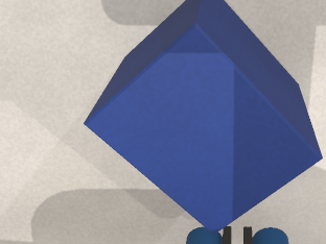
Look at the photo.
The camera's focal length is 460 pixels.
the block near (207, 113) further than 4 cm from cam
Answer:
Yes
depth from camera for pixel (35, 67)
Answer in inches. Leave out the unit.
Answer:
4.3
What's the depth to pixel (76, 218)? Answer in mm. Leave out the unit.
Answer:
129
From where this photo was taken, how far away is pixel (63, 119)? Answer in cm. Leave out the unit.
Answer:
11.5
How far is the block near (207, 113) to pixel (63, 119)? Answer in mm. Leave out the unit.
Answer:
52
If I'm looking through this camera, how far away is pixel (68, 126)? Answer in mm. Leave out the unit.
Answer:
116
